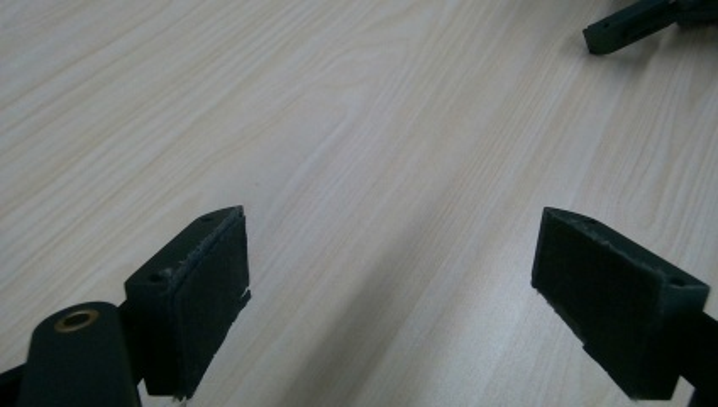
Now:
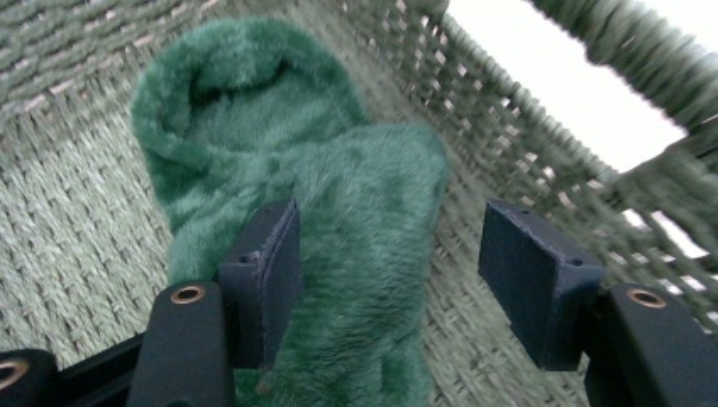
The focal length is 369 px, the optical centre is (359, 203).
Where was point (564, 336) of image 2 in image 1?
on the gripper
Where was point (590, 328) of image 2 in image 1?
on the gripper
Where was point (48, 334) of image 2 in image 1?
out of view
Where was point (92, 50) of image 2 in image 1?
out of view
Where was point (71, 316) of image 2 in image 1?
out of view
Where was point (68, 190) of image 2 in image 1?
out of view
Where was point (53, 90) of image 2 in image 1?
out of view
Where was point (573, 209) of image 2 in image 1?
out of view
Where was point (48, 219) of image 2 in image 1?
out of view
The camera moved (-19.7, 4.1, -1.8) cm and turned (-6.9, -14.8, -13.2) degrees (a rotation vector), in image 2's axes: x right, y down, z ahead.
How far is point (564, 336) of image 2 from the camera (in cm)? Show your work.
Same point in image 1: it moves with the camera, so can't triangulate
Estimated depth: about 7.2 cm
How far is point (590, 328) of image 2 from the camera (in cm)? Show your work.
Same point in image 1: it moves with the camera, so can't triangulate
Estimated depth: about 6.9 cm
